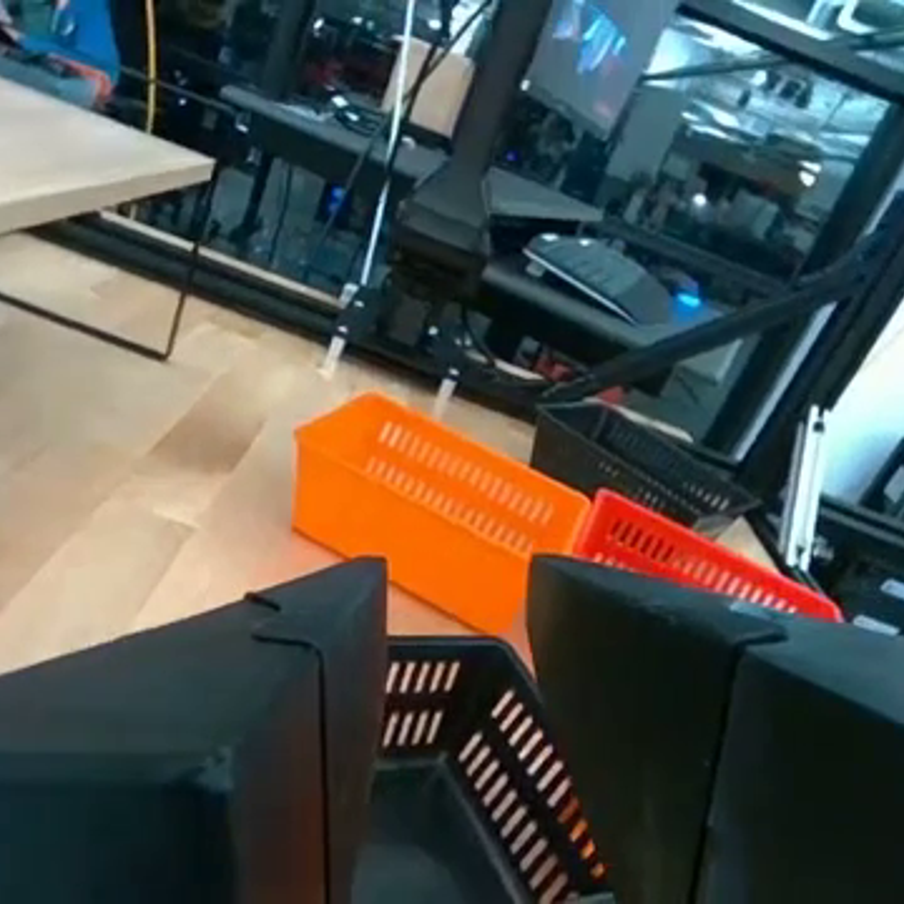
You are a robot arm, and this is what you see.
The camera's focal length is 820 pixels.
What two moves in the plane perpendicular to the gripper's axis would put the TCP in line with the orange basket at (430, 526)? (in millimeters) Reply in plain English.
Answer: The in-plane displacement from the gripper axis to the orange basket at (430, 526) amounts to 16 mm to the right and 119 mm down.
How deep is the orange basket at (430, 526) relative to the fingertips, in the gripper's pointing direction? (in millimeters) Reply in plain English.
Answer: Only counting the approach direction, the orange basket at (430, 526) is forward of the fingertip plane by 286 mm.
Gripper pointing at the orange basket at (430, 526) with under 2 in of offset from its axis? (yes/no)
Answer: no
